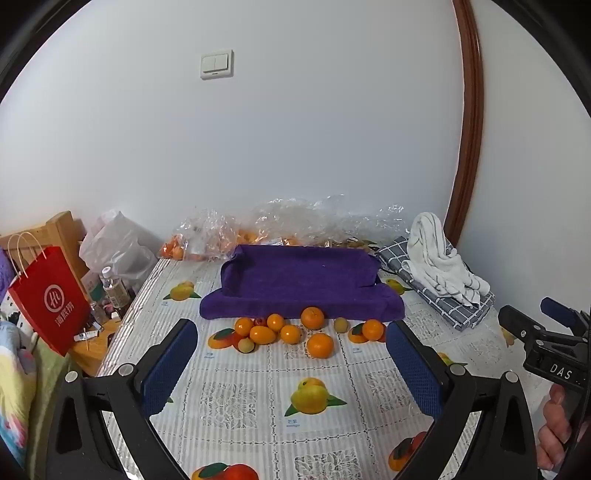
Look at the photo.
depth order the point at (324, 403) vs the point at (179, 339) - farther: the point at (324, 403)
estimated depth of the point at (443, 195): 25.9 inches
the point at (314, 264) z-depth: 22.3 inches
